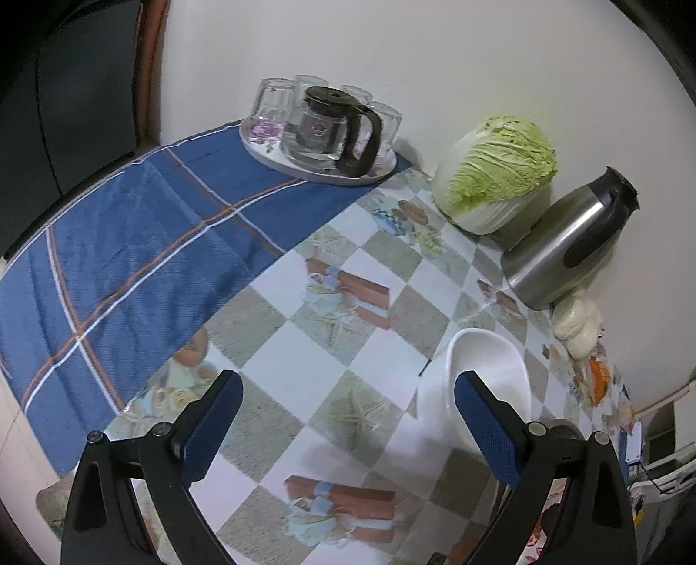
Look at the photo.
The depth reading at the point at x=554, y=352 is 34.0 cm.
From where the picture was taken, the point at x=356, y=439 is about 19.3 cm away.
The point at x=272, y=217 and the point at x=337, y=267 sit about 9.3 cm from each other.
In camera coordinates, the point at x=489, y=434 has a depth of 7.4 cm.
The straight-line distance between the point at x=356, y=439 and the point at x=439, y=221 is 33.4 cm.
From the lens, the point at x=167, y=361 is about 17.2 cm away.
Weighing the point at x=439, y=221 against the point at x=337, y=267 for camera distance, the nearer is the point at x=337, y=267.
